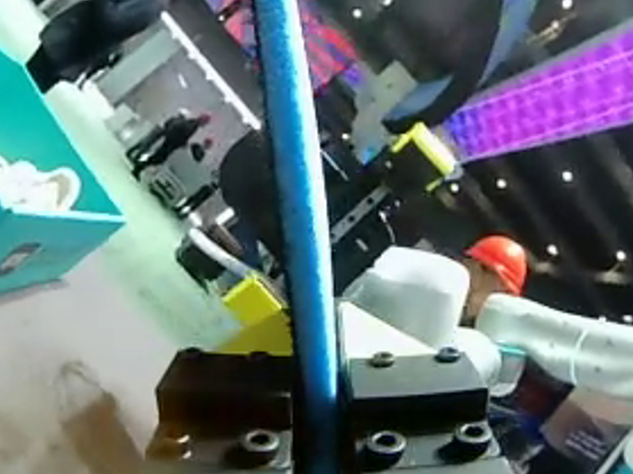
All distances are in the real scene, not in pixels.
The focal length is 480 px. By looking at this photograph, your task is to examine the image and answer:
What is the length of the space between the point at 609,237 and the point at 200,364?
21.048 feet

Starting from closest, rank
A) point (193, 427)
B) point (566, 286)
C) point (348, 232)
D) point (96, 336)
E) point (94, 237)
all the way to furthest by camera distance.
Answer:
1. point (193, 427)
2. point (348, 232)
3. point (94, 237)
4. point (96, 336)
5. point (566, 286)

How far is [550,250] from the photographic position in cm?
635.5

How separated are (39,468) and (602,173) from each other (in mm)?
5638

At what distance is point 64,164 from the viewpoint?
62.5cm

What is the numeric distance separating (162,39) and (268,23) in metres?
6.472

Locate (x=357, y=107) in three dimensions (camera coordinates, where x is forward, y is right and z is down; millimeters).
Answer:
(6281, 546, -1733)

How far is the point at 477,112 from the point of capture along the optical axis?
4.962 metres

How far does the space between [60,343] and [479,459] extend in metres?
0.552

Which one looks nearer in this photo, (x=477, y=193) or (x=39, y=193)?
(x=39, y=193)

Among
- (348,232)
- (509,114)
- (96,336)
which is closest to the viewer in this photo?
(348,232)

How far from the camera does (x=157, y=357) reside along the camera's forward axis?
2.537 ft

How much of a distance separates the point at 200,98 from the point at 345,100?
1.948m

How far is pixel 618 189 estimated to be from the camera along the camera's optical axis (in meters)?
4.651

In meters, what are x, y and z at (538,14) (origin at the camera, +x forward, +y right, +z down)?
(4.114, 2.273, -2.177)

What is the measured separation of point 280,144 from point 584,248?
6798 mm

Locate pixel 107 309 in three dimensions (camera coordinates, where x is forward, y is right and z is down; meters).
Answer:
(0.729, -0.337, 0.131)

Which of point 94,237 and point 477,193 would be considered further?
point 477,193

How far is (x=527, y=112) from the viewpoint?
439.9cm

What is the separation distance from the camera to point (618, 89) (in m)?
3.476

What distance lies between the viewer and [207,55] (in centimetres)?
575.7

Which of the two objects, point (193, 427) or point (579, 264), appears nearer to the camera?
point (193, 427)

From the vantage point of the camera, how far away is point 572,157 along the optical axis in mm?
4927
